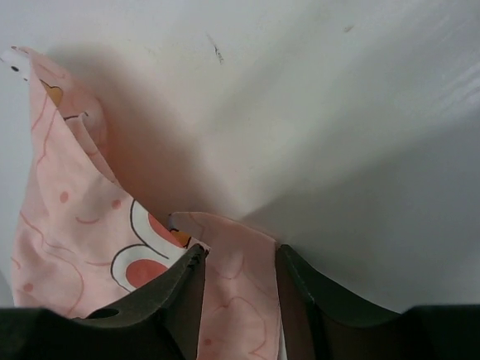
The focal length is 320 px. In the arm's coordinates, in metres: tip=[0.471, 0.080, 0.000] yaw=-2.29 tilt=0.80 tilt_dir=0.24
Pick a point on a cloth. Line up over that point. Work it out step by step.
Cloth: at (89, 244)
Going straight down, the gripper lands at: (242, 250)
Gap right in the image ≈ -0.040 m
Gap up in the image ≈ 0.011 m
Image right, in the arm's axes = (cos(yaw), sin(yaw)) = (cos(-2.29), sin(-2.29)) = (-0.659, -0.752)
Image up, in the arm's axes = (-sin(yaw), cos(yaw)) = (0.752, -0.659)
Move = gap right × image right + gap up × image up = -0.040 × (-0.659, -0.752) + 0.011 × (0.752, -0.659) = (0.035, 0.023) m
New position = tip + move = (0.471, 0.080) + (0.035, 0.023) = (0.506, 0.103) m
Length of the move = √(0.035² + 0.023²) = 0.042 m
Lined up before the move (within 0.02 m)? 0.042 ≥ 0.02, so no
